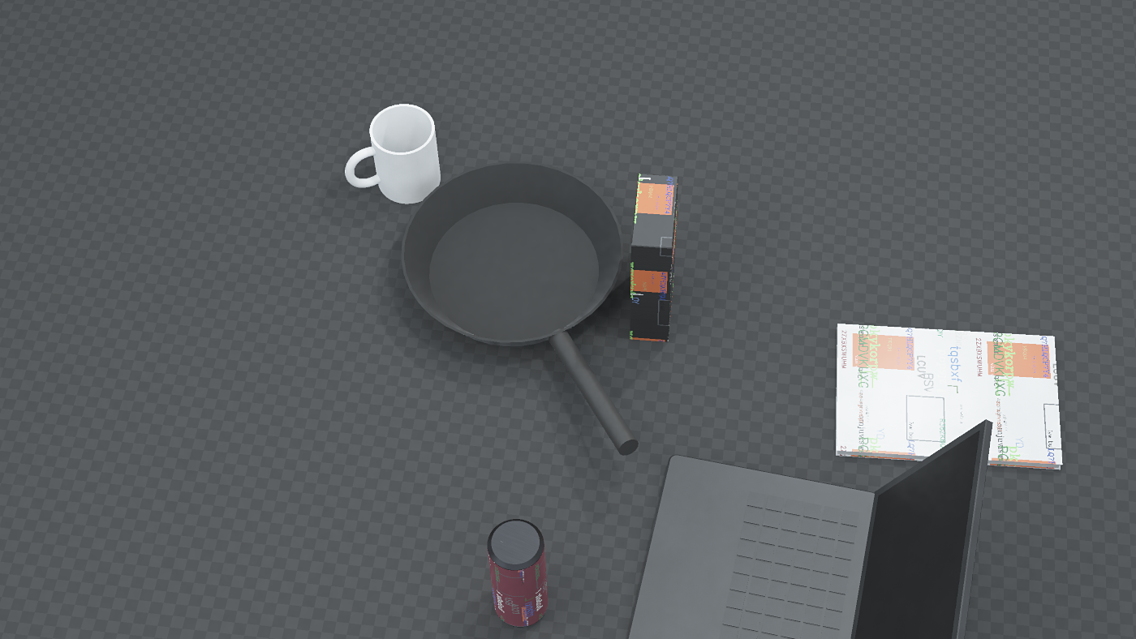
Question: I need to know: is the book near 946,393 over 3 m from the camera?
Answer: No

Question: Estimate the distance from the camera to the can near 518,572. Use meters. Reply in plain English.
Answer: It's about 1.80 m away.

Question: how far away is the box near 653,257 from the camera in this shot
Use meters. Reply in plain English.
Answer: I'd say 1.95 m.

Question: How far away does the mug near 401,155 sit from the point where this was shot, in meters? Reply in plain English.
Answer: That's 2.12 m.

